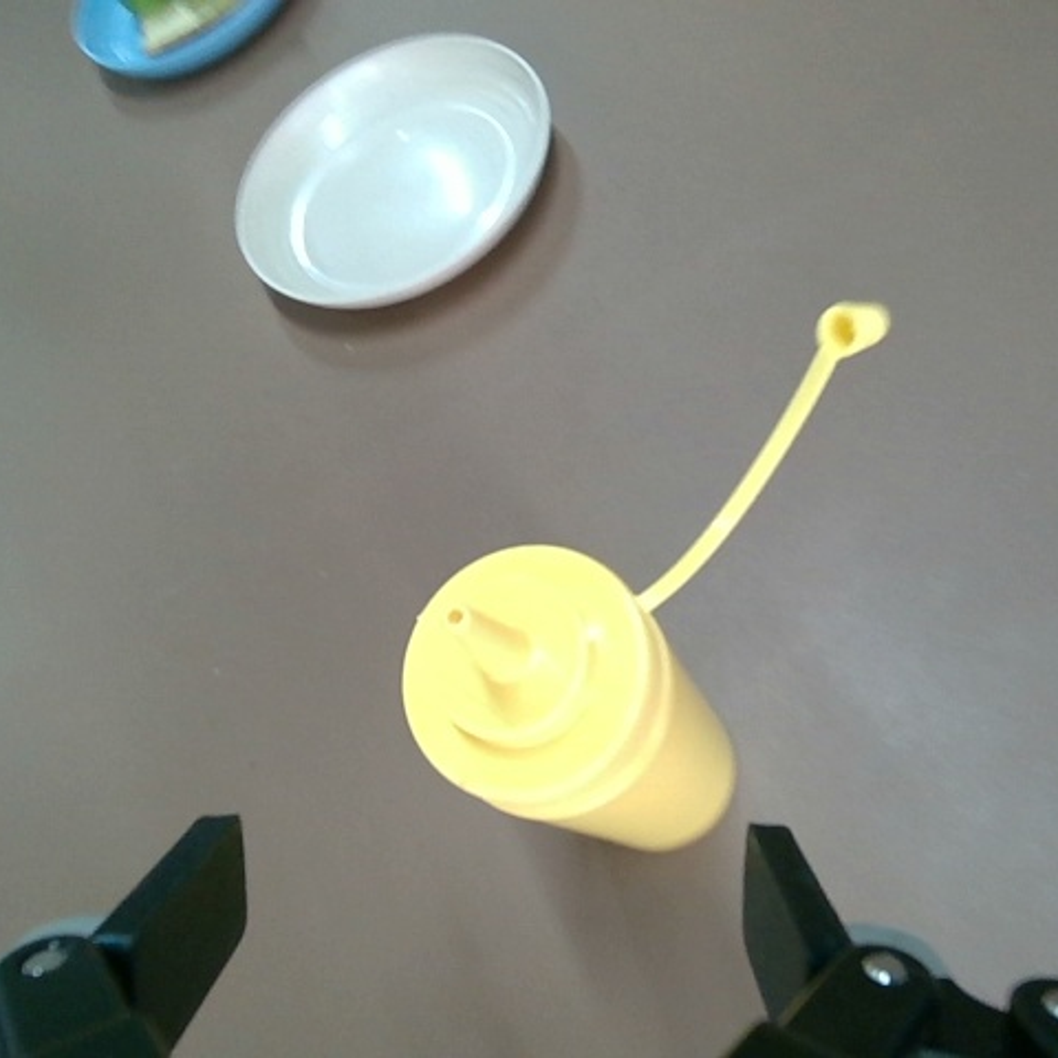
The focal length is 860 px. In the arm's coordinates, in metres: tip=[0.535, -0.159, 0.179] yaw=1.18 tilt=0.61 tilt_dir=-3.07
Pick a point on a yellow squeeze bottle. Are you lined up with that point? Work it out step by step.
Yellow squeeze bottle: at (549, 695)
Going straight down, the gripper lands at: (672, 873)
Offset right in the image ≈ 0.007 m (measured parallel to the ground, though from here the point appears left of the landing spot)
Offset up in the image ≈ 0.031 m
Image right, in the arm's axes = (cos(yaw), sin(yaw)) = (cos(1.18), sin(1.18)) = (0.381, 0.925)
Image up, in the arm's axes = (-sin(yaw), cos(yaw)) = (-0.925, 0.381)
Move = offset right × image right + offset up × image up = 0.007 × (0.381, 0.925) + 0.031 × (-0.925, 0.381) = (-0.026, 0.018) m
Target = tip + move = (0.535, -0.159) + (-0.026, 0.018) = (0.509, -0.141) m
Distance to move = √((-0.026)² + 0.018²) = 0.032 m
Lined up (within 0.02 m)? 0.032 ≥ 0.02, so no
